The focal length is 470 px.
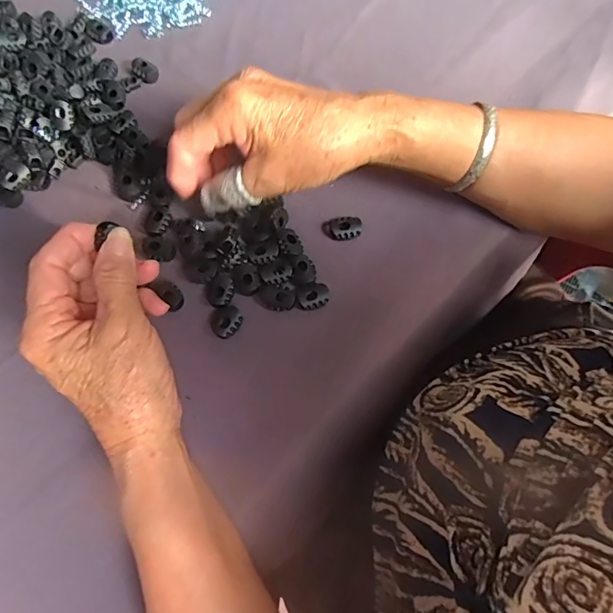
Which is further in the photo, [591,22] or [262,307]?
[591,22]

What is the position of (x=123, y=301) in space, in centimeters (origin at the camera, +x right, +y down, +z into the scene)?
(-9.7, -0.3, 25.2)

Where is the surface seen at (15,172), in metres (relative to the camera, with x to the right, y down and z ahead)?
(-0.211, -0.097, 0.344)

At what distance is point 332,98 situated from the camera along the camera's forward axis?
0.28 metres

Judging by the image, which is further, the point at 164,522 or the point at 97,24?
the point at 97,24

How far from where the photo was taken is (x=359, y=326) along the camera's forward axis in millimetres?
318

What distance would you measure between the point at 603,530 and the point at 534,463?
0.196ft

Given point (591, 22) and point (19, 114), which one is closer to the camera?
point (19, 114)

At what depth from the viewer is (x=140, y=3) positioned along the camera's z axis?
40.5 cm

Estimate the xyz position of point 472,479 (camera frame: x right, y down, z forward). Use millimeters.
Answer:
(94, 98, 268)

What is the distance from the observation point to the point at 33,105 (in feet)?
1.18

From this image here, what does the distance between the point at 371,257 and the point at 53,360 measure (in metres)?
0.21

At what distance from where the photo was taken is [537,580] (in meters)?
0.20

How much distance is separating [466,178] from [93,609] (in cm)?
34.2

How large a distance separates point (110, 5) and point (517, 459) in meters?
0.47

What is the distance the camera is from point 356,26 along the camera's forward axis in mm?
406

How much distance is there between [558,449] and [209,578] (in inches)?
7.52

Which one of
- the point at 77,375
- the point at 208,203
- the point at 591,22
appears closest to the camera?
the point at 77,375

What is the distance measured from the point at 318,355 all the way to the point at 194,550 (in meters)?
0.13

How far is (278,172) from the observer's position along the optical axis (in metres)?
0.28

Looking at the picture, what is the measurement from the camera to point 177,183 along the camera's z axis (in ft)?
1.01

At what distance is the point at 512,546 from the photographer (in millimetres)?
232

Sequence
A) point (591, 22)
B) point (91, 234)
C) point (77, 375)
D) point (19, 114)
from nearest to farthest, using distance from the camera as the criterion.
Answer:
point (77, 375), point (91, 234), point (19, 114), point (591, 22)
